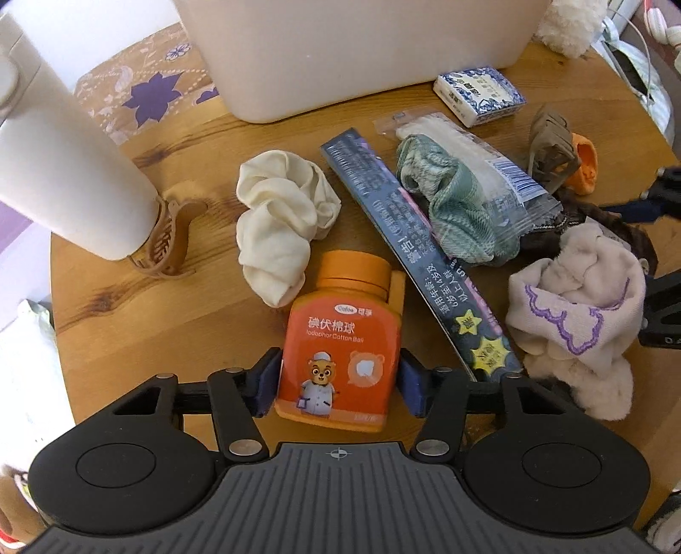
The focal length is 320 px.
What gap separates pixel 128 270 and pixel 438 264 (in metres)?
0.167

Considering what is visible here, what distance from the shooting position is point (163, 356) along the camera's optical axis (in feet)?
0.478

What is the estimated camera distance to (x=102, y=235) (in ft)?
0.424

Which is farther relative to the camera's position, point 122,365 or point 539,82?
point 539,82

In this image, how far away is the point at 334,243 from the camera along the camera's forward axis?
17.3 centimetres

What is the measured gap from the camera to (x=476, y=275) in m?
0.169

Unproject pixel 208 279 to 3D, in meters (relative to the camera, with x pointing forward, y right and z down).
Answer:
(0.163, -0.074, -0.004)

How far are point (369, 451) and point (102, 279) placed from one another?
0.171 metres

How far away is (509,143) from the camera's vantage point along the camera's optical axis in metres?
0.192

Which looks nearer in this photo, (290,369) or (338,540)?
(338,540)

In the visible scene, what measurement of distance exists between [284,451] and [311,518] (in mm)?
21

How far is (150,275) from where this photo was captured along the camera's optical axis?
0.505ft

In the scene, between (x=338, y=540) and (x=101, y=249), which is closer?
(x=338, y=540)

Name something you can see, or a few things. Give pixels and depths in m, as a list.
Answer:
- round wooden table (170,324): 0.151 m

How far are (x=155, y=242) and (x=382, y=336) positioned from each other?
13.6cm

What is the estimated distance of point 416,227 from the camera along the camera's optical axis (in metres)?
0.146

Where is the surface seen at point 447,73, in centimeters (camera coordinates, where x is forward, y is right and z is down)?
(18.7, 7.7, -15.8)

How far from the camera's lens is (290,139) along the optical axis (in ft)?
0.619
